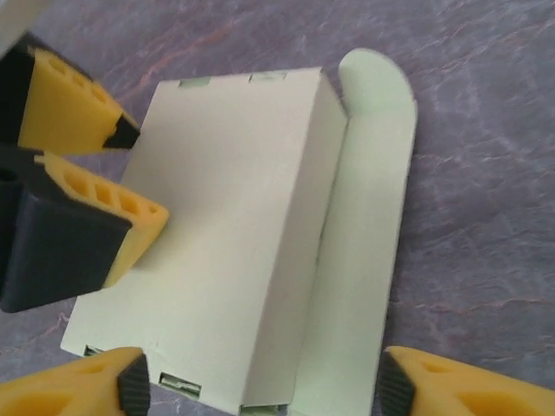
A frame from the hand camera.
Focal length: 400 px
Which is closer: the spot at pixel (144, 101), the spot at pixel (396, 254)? The spot at pixel (396, 254).
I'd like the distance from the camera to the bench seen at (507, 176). 17.6 cm.
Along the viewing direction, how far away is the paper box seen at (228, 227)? 17.3 cm.
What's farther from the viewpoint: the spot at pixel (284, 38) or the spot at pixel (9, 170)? The spot at pixel (284, 38).
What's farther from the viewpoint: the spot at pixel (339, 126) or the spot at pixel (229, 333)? The spot at pixel (339, 126).
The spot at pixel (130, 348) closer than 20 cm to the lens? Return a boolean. True
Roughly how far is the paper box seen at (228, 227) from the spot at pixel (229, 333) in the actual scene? 4.4 cm.
